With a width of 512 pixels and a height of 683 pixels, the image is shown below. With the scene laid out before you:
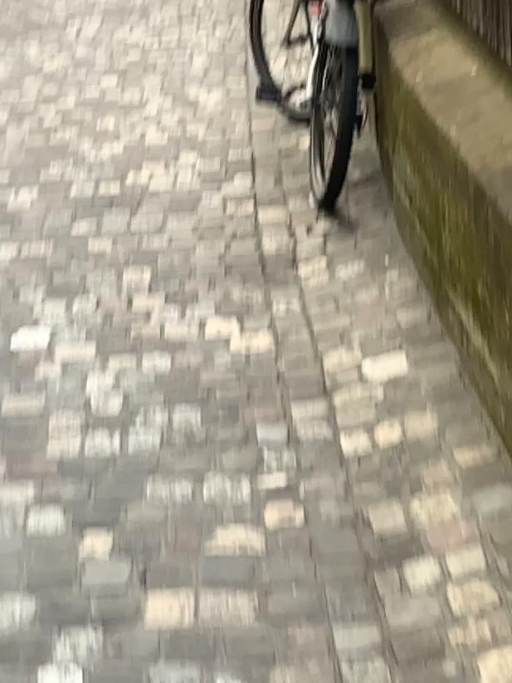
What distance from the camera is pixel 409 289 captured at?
12.0 ft

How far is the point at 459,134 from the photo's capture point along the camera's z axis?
2.95 meters

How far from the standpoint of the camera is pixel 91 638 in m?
2.38

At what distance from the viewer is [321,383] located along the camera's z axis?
10.6ft

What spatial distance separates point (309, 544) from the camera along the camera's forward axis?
2616 millimetres

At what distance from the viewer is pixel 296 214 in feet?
14.1

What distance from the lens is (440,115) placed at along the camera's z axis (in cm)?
312

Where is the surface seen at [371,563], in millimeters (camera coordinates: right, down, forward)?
(211, 405, 2536)

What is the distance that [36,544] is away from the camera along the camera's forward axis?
2656 millimetres

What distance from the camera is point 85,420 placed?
3140 mm
